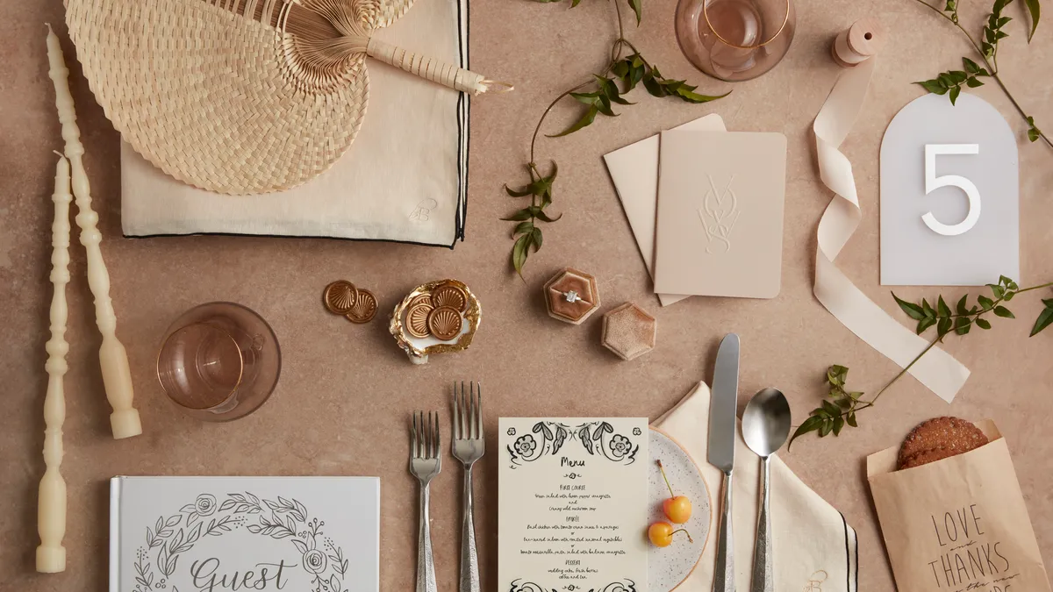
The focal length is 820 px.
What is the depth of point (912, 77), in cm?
69.8
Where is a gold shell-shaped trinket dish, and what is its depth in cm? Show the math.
Pixel: (435, 321)
Endpoints: (395, 338), (478, 303)
Size in the image = sqrt((478 - 395)^2 + (338 - 303)^2) = 90 px
Real size ≈ 7.4 cm
Depth = focal length * real size / size in the image = 820 * 7.4 / 90 = 67.4 cm
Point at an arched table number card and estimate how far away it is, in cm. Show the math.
Pixel: (949, 194)
Endpoints: (946, 97), (949, 284)
Size in the image = sqrt((949 - 946)^2 + (284 - 97)^2) = 187 px
Real size ≈ 16.0 cm
Depth = focal length * real size / size in the image = 820 * 16.0 / 187 = 70.2 cm
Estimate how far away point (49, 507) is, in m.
0.671
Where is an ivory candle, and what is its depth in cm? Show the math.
Pixel: (56, 392)
Endpoints: (49, 572), (62, 158)
Size in the image = sqrt((62 - 49)^2 + (572 - 158)^2) = 414 px
Real size ≈ 34.0 cm
Depth = focal length * real size / size in the image = 820 * 34.0 / 414 = 67.3 cm
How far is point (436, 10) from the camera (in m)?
0.643
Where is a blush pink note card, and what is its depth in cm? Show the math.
Pixel: (720, 213)
Endpoints: (716, 295), (725, 132)
Size in the image = sqrt((725 - 716)^2 + (295 - 132)^2) = 163 px
Real size ≈ 13.6 cm
Depth = focal length * real size / size in the image = 820 * 13.6 / 163 = 68.4 cm
